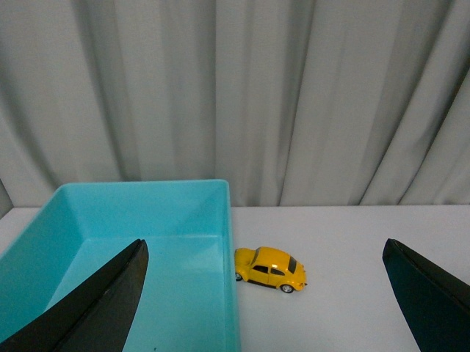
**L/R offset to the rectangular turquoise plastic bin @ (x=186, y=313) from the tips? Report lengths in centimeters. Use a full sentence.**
The horizontal offset in the image from the tool tip to the rectangular turquoise plastic bin @ (x=186, y=313) is 6.7cm left.

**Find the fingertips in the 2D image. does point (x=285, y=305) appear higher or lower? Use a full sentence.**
Point (x=285, y=305) is lower in the 2D image.

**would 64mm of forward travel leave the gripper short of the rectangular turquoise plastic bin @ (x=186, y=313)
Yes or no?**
Yes

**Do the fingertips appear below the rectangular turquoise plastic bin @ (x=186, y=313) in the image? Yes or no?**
No.

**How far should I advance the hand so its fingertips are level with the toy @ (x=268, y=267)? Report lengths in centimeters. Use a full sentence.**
Counting only the direction the gripper points, the toy @ (x=268, y=267) is ahead of the jaw tips by 19.4cm.

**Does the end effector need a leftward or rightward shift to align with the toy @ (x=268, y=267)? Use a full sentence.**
Measured against the claw, the toy @ (x=268, y=267) lies right.

